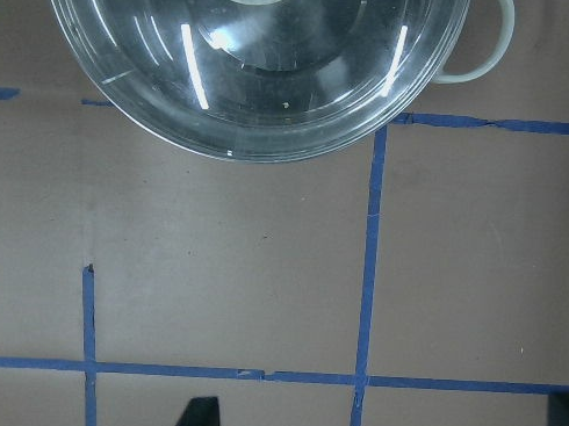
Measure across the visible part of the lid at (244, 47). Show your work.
True size ≈ 22.2 cm
Edge pixels: (72, 47), (452, 47)
Size in pixels = 452 - 72 = 380 px
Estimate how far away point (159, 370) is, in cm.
49.1
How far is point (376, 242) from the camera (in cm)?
47.4
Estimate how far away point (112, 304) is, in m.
0.479
